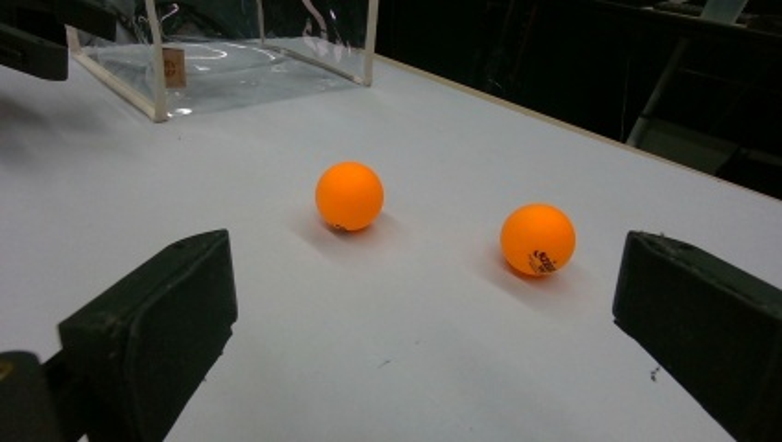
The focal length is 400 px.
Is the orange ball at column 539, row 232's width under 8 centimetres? yes
